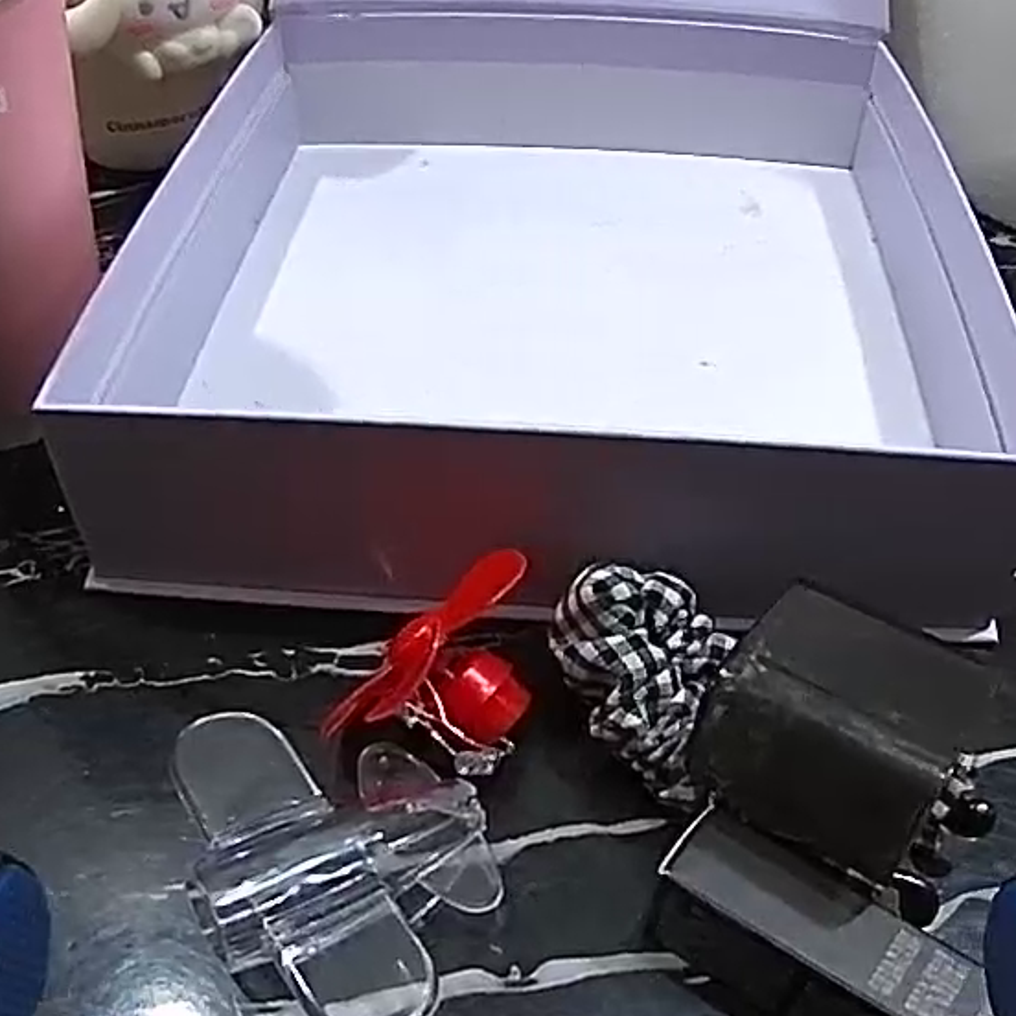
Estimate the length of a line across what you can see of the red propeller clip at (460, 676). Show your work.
Actual size: about 3.0 cm
Edges: (401, 627), (516, 722)
Size in pixels = sqrt((516 - 401)^2 + (722 - 627)^2) = 149 px
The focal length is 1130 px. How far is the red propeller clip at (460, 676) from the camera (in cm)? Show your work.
Distance = focal length * actual size / size in pixels = 1130 * 3.0 / 149 = 22.8 cm
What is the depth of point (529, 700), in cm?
24.8
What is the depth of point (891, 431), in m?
0.302
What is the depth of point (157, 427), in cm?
22.8
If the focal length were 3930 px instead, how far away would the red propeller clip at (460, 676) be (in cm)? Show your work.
Distance = focal length * actual size / size in pixels = 3930 * 3.0 / 149 = 79.1 cm
